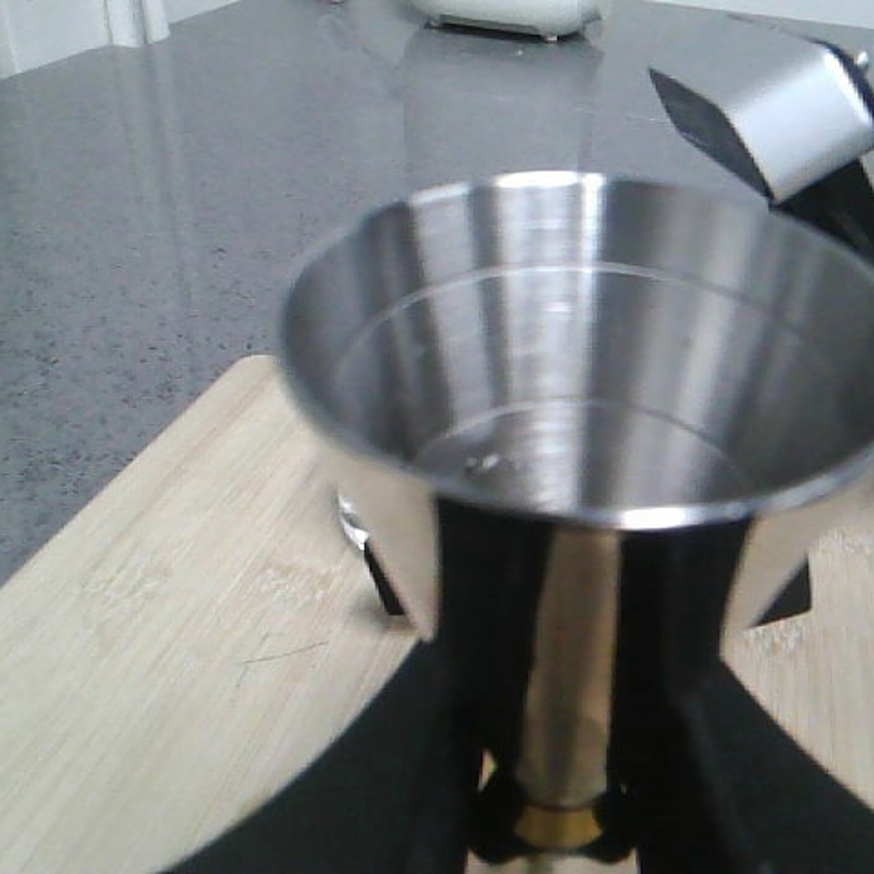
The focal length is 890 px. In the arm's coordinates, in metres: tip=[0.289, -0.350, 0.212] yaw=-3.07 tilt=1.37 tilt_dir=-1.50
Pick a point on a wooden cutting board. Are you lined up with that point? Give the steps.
Wooden cutting board: pixel (195, 636)
Spot straight below the gripper: (560, 655)
Error right in the image ≈ -0.083 m
Error up in the image ≈ 0.072 m
Image right, in the arm's axes = (cos(yaw), sin(yaw)) = (cos(-3.07), sin(-3.07)) = (-0.997, -0.072)
Image up, in the arm's axes = (-sin(yaw), cos(yaw)) = (0.072, -0.997)
Move = error right * image right + error up * image up = -0.083 * (-0.997, -0.072) + 0.072 * (0.072, -0.997) = (0.088, -0.066) m
Target = tip + move = (0.289, -0.350) + (0.088, -0.066) = (0.377, -0.416) m
Distance to move = sqrt(0.088^2 + (-0.066)^2) = 0.110 m
Lined up (within 0.02 m)? 0.110 >= 0.02, so no
